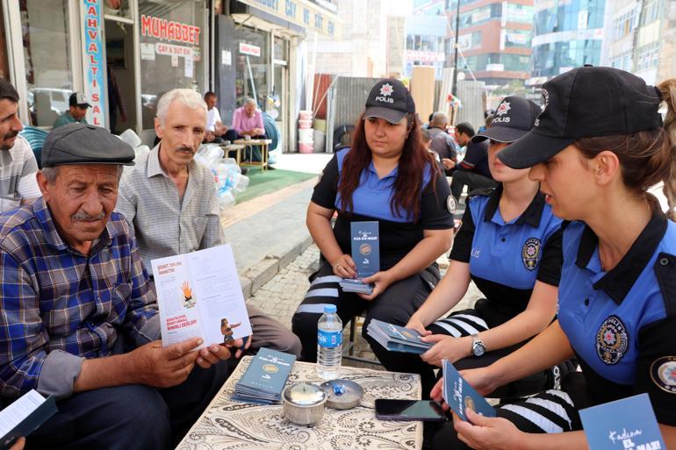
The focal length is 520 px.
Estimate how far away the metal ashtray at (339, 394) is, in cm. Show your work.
Endpoints: (322, 388), (362, 388)
Real size ≈ 15.8 cm
Size in pixels = 362 - 322 = 40 px
Distance from the camera = focal length × real size / size in pixels = 520 × 15.8 / 40 = 205.4 cm
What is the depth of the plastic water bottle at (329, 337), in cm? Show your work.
Endpoints: (330, 304), (328, 380)
Real size ≈ 32.9 cm
Size in pixels = √((330 - 328)² + (380 - 304)²) = 76 px
Distance from the camera = focal length × real size / size in pixels = 520 × 32.9 / 76 = 225.1 cm
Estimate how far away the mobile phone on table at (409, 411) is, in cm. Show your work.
Endpoints: (374, 409), (443, 412)
Real size ≈ 25.3 cm
Size in pixels = √((443 - 374)² + (412 - 409)²) = 69 px
Distance from the camera = focal length × real size / size in pixels = 520 × 25.3 / 69 = 190.7 cm
